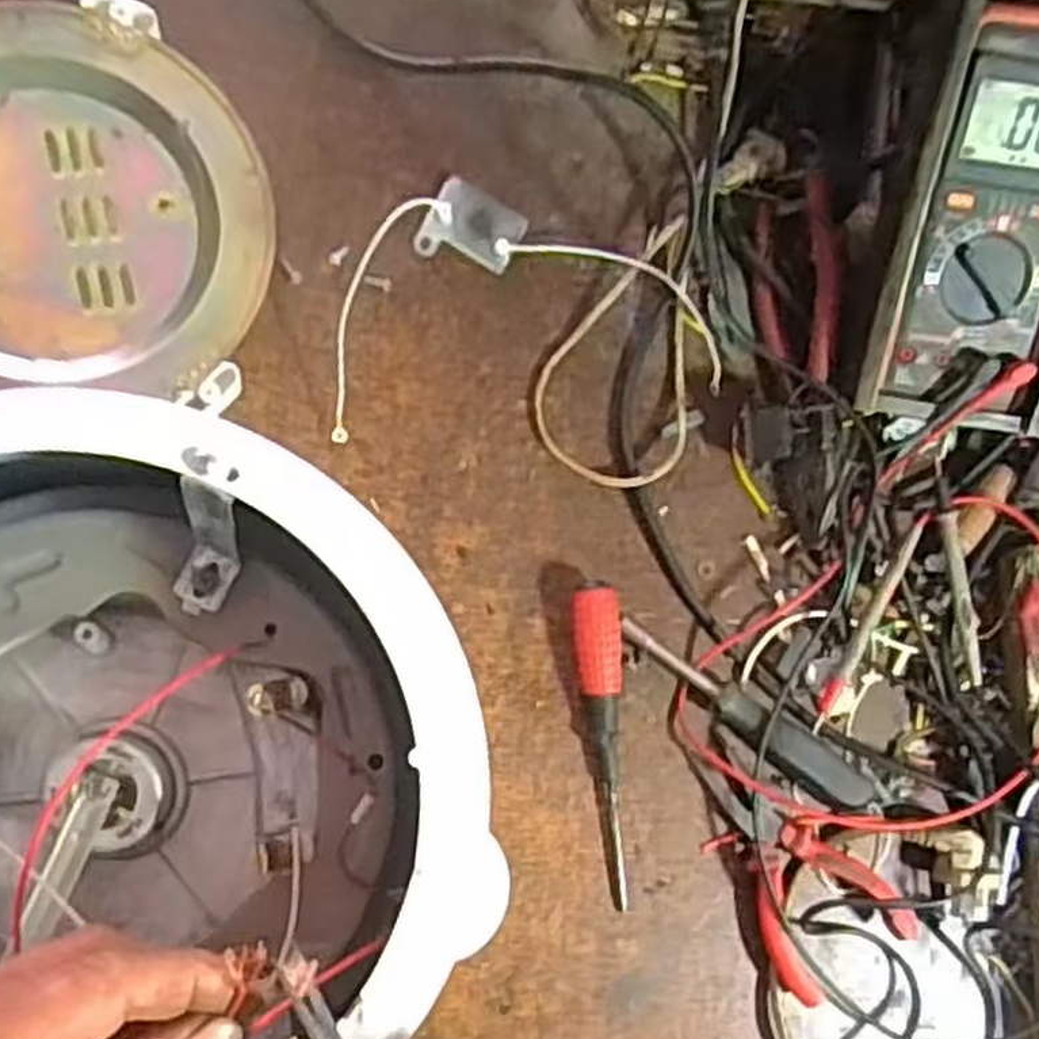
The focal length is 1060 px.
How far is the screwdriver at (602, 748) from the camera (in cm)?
53.8
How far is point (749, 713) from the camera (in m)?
0.542
